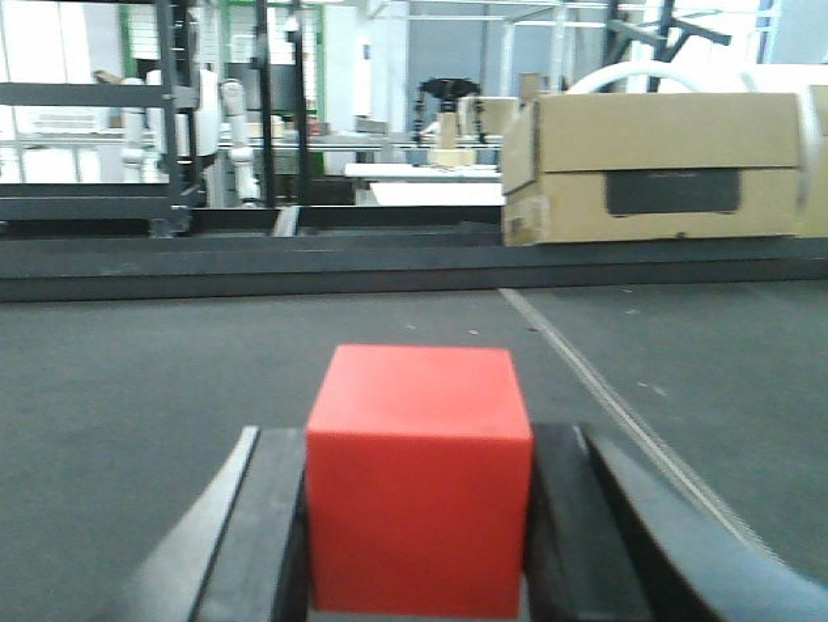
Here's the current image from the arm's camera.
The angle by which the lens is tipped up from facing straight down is 70 deg.
